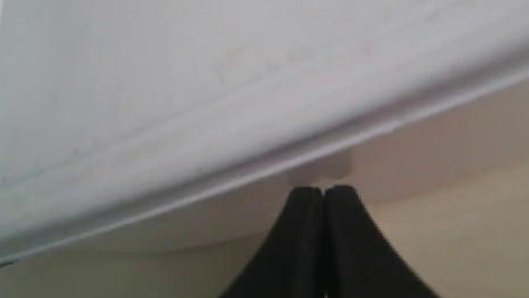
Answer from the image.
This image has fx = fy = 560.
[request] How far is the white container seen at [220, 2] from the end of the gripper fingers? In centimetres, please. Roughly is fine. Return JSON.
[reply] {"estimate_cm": 5}
